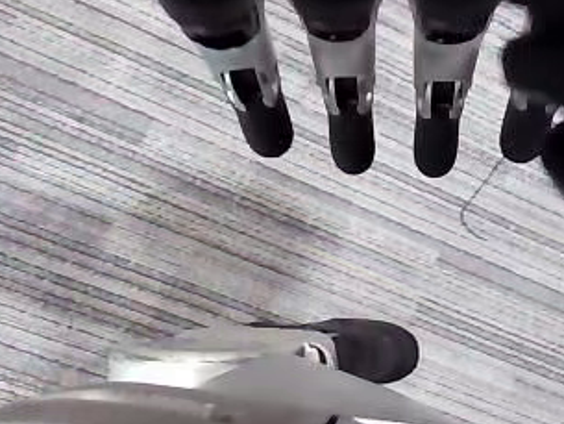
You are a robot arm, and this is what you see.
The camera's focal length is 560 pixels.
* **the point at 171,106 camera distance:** 60.1 cm
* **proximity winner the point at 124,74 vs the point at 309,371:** The point at 309,371
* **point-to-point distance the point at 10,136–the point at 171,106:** 14.0 cm
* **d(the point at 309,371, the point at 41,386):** 41.0 cm
